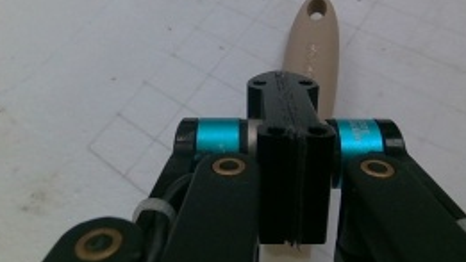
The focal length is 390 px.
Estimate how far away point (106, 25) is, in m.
0.211
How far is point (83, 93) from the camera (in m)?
0.188
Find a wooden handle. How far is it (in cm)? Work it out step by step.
Position in the image: (311, 59)
Edges: (285, 53), (337, 58)
Span in the image = sqrt((337 - 285)**2 + (58 - 53)**2) = 52 px
Real span ~ 2.2 cm
Distance = focal length * real span / span in the image = 390 * 2.2 / 52 = 16.5 cm
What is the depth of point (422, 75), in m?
0.170
